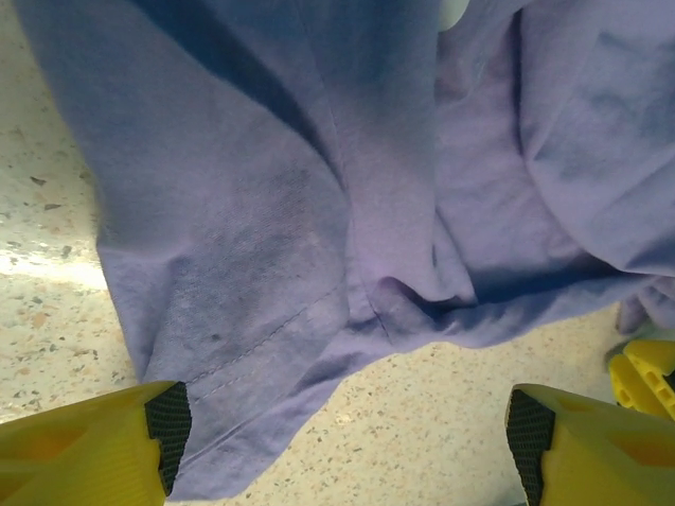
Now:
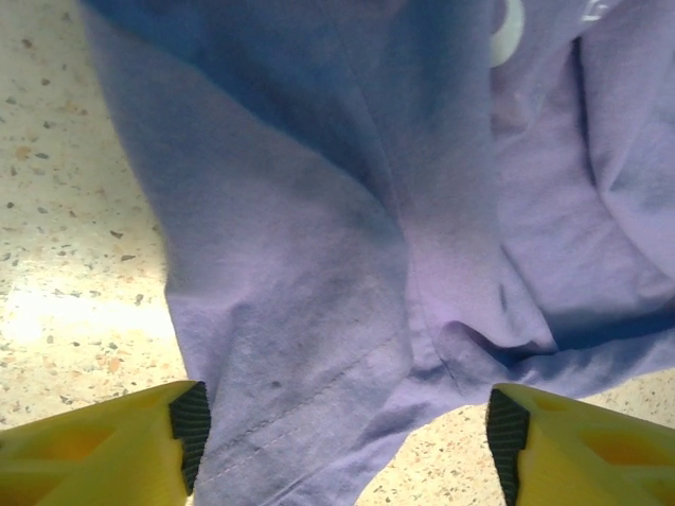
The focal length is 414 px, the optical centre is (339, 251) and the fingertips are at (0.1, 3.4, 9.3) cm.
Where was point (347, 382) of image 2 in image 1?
[286, 334]
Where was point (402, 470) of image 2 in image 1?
[333, 413]
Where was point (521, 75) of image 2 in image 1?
[466, 42]
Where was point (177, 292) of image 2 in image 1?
[110, 245]
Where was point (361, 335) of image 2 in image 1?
[302, 289]
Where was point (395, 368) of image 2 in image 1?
[333, 321]
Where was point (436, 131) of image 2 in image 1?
[382, 92]
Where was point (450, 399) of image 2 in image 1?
[381, 348]
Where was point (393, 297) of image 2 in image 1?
[334, 254]
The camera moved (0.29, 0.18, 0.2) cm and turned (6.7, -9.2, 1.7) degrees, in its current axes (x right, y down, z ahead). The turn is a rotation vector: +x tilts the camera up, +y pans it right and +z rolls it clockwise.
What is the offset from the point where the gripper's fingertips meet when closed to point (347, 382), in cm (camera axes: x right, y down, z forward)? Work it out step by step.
Same point in image 1: (286, 334)
Lens distortion: small
Corrected for the turn = (286, 334) rotated by (-6.7, 9.2, -1.7) degrees = (356, 386)
Parallax in x = 356 − 347 = 9 px, too small to triangulate
Depth by eye ≈ 14.8 cm
Right of the camera = (x − centre x) × depth ÷ focal length = (347 − 339) × 14.8 ÷ 414 = 0.3 cm
Down from the camera = (y − centre y) × depth ÷ focal length = (382 − 251) × 14.8 ÷ 414 = 4.7 cm
Offset = (right, down, depth) − fingertips = (0.3, 4.7, 14.8) − (0.1, 3.4, 9.3) = (0.2, 1.3, 5.5) cm
Is that point where the fingertips would close? no
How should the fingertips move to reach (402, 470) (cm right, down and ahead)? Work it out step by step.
Same point in image 1: (333, 413)
Lens distortion: small
Corrected for the turn = (333, 413) rotated by (-6.7, 9.2, -1.7) degrees = (407, 473)
Parallax in x = 407 − 402 = 5 px, too small to triangulate
Depth by eye ≈ 19.6 cm
Right of the camera = (x − centre x) × depth ÷ focal length = (402 − 339) × 19.6 ÷ 414 = 3.0 cm
Down from the camera = (y − centre y) × depth ÷ focal length = (470 − 251) × 19.6 ÷ 414 = 10.4 cm
Offset = (right, down, depth) − fingertips = (3.0, 10.4, 19.6) − (0.1, 3.4, 9.3) = (2.9, 7.0, 10.3) cm
Is that point where the fingertips would close? no
